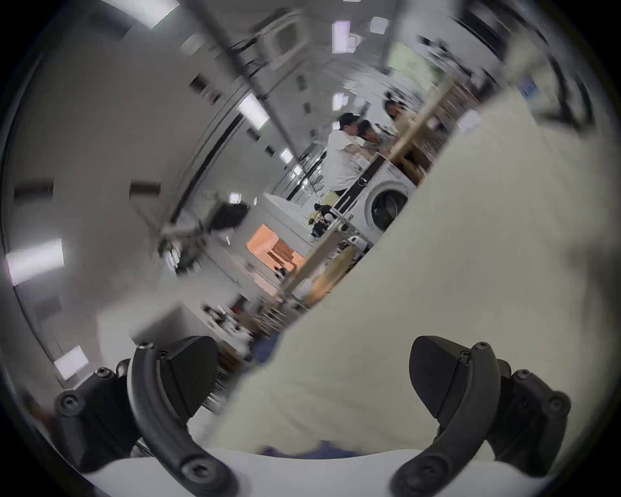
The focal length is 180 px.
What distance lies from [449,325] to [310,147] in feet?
30.223

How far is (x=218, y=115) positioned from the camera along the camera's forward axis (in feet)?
10.674

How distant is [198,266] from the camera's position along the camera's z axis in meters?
5.613

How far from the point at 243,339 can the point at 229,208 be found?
3.761 metres

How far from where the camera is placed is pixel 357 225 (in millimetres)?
1348

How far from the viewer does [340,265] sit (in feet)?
5.705

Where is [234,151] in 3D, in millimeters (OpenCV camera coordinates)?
(-2927, -3735, 6068)

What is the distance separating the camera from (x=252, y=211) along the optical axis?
634.7 centimetres

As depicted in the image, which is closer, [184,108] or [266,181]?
[184,108]

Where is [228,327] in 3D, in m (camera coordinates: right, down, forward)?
(-1.692, 1.614, 3.330)

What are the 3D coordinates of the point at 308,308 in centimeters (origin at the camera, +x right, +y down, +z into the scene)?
(-2.8, 59.5, 179.2)

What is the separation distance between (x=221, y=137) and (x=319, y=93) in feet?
17.260

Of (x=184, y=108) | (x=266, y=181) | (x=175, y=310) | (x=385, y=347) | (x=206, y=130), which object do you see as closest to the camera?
(x=385, y=347)

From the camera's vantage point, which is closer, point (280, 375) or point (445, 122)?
point (280, 375)

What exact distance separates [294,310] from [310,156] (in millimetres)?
7060

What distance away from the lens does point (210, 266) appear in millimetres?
5951

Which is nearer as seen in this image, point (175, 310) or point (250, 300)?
point (175, 310)

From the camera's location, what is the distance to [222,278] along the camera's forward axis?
594.1 centimetres

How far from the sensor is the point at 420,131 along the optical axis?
1.172 metres

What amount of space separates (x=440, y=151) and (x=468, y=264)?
89.23 inches

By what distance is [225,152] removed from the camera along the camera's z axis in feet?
18.623

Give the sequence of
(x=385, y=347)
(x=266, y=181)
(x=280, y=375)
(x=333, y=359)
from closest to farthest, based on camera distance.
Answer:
(x=385, y=347), (x=333, y=359), (x=280, y=375), (x=266, y=181)

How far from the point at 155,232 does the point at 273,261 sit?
166.55 inches
